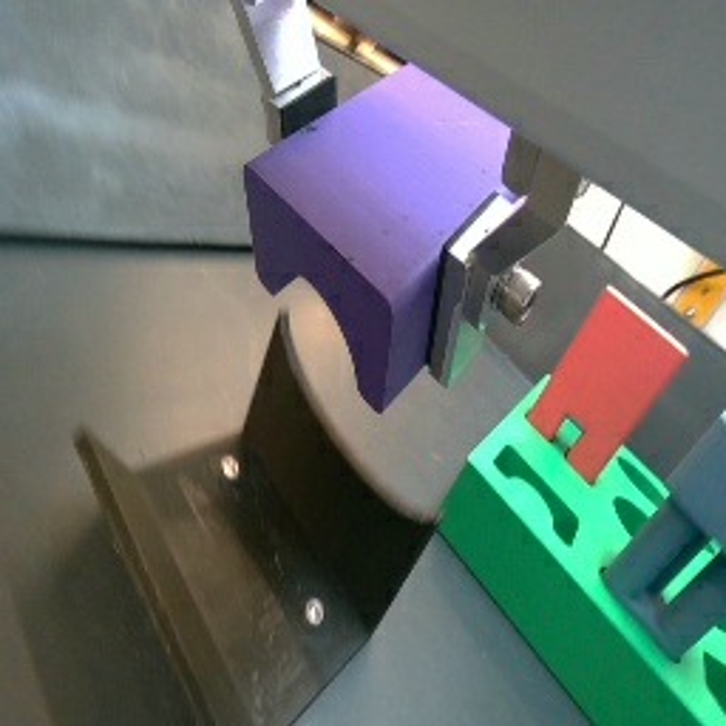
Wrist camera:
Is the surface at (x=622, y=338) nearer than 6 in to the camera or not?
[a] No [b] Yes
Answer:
[a]
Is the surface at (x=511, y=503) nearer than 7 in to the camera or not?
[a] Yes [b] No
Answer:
[b]
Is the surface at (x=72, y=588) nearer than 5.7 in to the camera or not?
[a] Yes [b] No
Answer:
[b]
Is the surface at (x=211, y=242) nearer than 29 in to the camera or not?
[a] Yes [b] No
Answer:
[a]
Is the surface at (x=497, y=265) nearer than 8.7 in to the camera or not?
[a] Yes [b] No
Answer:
[a]
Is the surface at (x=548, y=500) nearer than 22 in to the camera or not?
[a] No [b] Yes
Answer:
[b]
